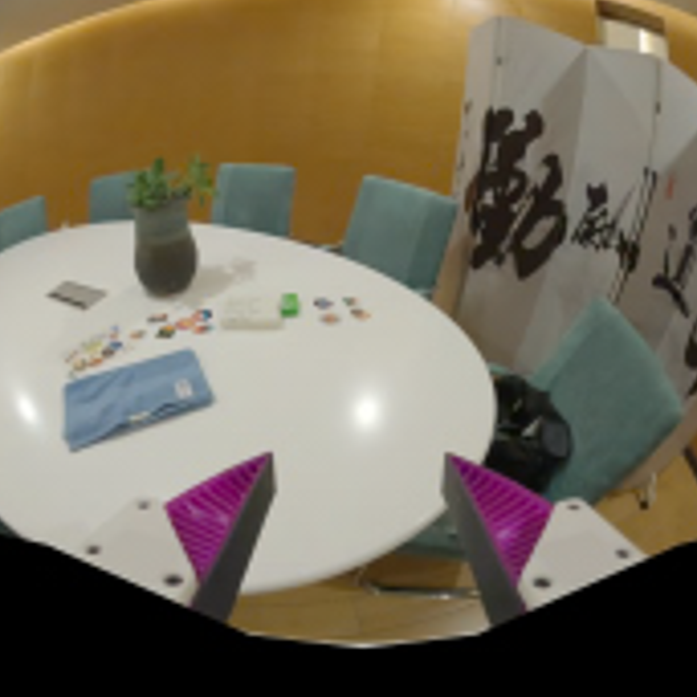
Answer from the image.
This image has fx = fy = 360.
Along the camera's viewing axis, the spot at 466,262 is 1.58 metres out.
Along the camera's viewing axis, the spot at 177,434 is 0.59 metres out.
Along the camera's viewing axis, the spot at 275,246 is 1.30 metres out.
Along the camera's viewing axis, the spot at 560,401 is 0.86 metres out.
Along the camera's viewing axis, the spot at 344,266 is 1.20 metres out.
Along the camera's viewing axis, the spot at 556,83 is 0.97 metres out.
